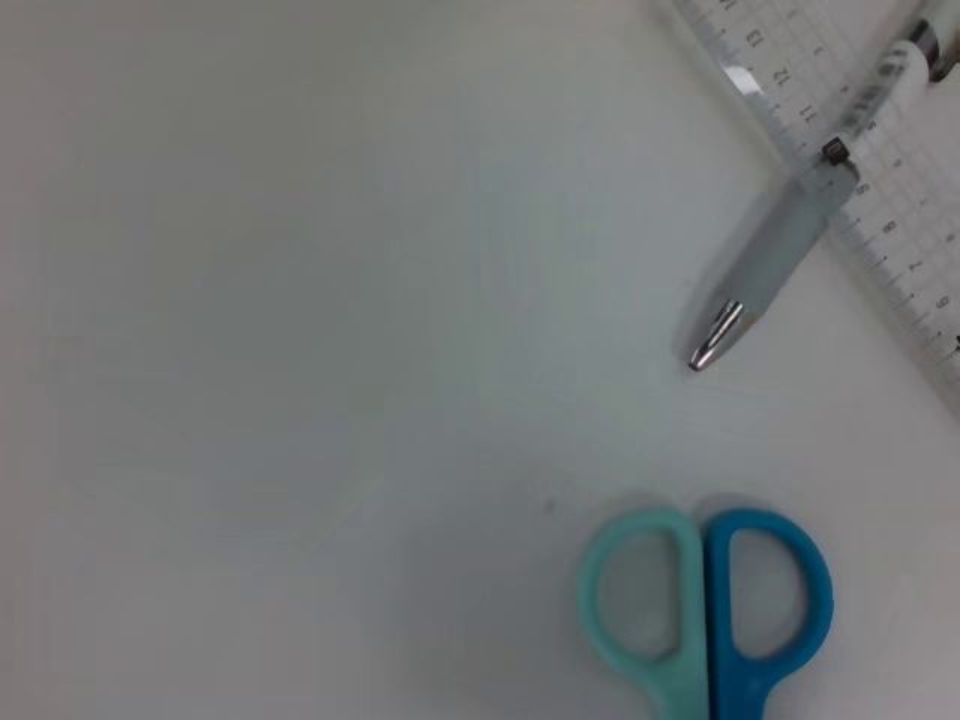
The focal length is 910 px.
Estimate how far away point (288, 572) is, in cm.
18.7
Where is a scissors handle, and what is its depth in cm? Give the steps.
Location: (741, 681)
Opposite edges: (767, 512), (772, 686)
Size in pixels = sqrt((772 - 767)^2 + (686 - 512)^2) = 174 px
Real size: about 3.4 cm
Distance = focal length * real size / size in pixels = 910 * 3.4 / 174 = 17.8 cm
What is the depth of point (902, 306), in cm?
20.1
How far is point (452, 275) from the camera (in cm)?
19.8
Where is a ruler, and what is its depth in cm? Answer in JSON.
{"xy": [785, 56], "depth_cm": 20.6}
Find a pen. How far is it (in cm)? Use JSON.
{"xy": [918, 60], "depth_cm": 20.4}
